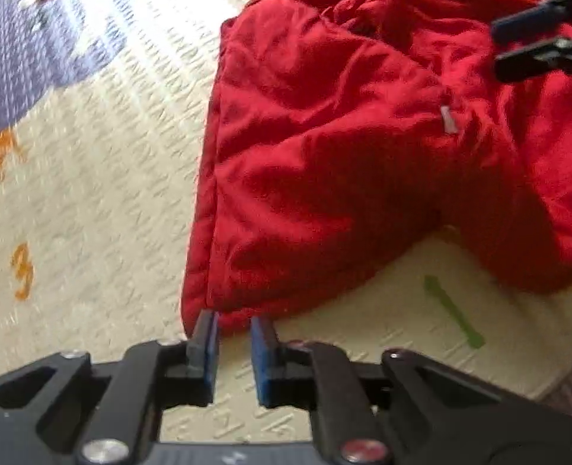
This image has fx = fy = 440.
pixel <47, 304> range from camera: 28.1 centimetres
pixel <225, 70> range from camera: 32.8 centimetres
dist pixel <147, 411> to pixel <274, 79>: 26.2 centimetres
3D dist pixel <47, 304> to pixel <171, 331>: 10.3 centimetres
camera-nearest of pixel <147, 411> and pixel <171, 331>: pixel <147, 411>
